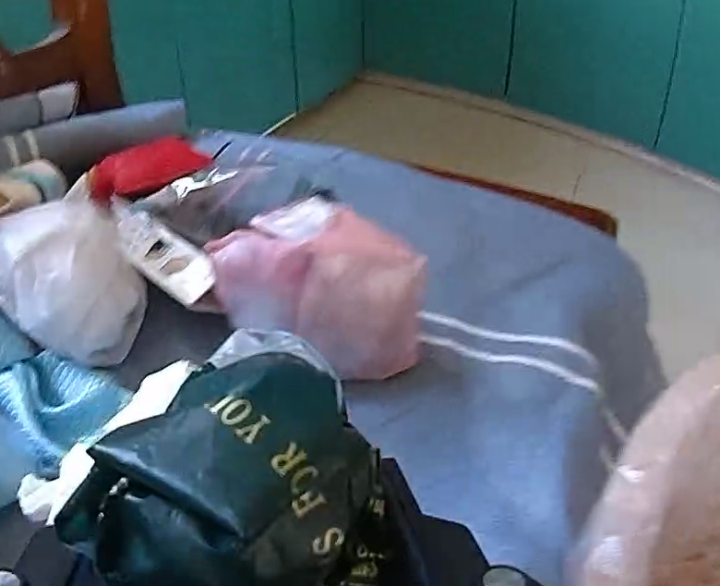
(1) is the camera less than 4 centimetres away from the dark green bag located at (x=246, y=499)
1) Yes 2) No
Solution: 2)
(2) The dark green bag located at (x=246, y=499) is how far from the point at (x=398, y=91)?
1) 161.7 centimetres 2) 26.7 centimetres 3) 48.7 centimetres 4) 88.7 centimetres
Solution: 1)
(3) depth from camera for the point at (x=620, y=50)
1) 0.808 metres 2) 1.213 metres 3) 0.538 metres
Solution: 2)
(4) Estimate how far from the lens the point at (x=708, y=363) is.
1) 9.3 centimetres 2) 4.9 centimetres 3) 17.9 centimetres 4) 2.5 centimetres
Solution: 3)
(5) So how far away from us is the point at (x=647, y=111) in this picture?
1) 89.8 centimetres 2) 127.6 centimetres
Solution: 2)
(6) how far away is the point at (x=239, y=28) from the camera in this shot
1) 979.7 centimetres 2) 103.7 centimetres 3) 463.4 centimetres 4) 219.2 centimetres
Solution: 2)
